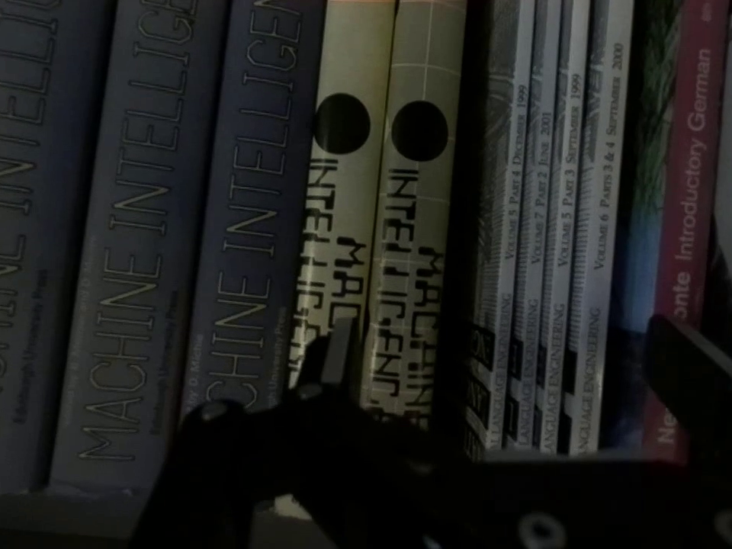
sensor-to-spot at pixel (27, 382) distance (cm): 19
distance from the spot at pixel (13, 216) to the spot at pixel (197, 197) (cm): 6
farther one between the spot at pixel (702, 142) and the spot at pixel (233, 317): spot at pixel (233, 317)
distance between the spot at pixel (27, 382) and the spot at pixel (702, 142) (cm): 24
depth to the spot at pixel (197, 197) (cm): 20
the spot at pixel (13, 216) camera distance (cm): 19
